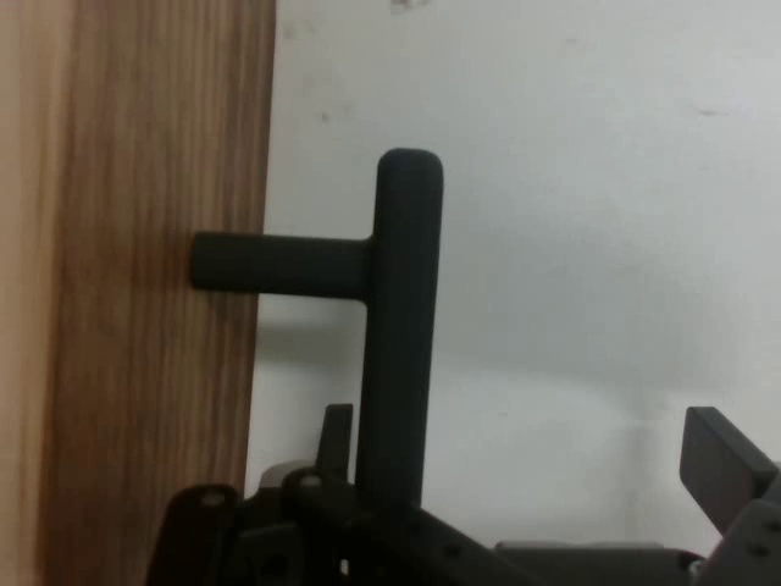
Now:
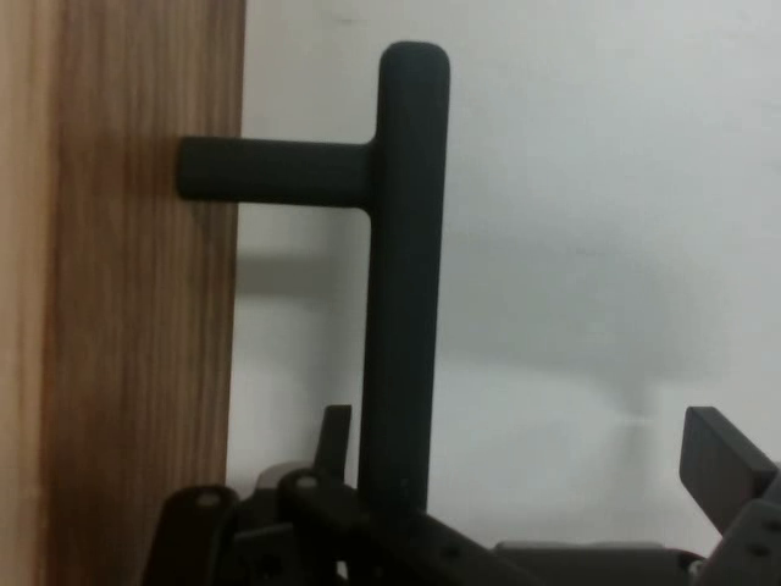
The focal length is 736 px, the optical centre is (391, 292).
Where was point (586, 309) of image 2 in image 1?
out of view
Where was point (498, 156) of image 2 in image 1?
out of view
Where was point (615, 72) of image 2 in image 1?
out of view
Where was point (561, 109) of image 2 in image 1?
out of view
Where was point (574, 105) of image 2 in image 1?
out of view
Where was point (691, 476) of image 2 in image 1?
on the gripper
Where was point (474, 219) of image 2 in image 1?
out of view
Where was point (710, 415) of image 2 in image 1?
on the gripper
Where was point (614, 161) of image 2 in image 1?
out of view
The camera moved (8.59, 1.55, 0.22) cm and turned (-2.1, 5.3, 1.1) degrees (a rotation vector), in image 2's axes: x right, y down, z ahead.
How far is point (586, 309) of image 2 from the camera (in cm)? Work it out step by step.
Same point in image 1: out of view, so can't triangulate
Estimated depth: about 22.7 cm
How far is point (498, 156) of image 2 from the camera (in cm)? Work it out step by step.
Same point in image 1: out of view, so can't triangulate
Estimated depth: about 22.7 cm
